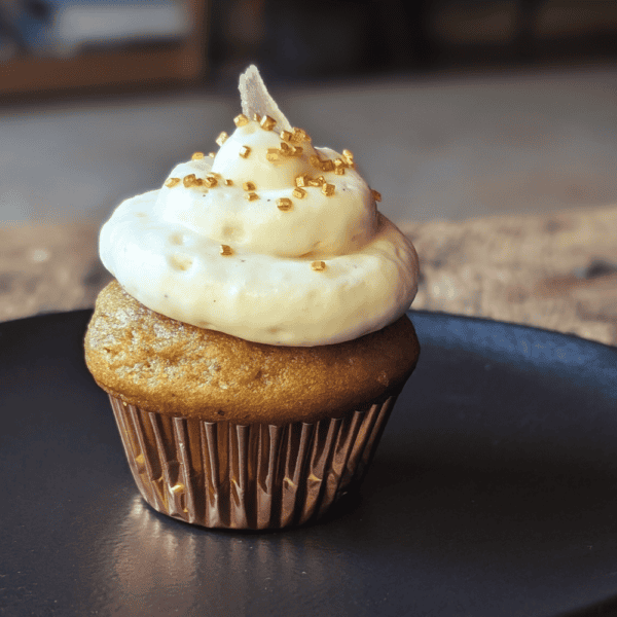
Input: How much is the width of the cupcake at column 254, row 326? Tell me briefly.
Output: I'd put it at 0.049 m.
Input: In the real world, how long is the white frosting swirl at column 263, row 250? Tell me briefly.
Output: About 0.047 m.
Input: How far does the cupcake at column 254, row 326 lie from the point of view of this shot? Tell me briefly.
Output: 0.199 m or so.
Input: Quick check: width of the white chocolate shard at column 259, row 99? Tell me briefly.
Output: 0.005 m, roughly.
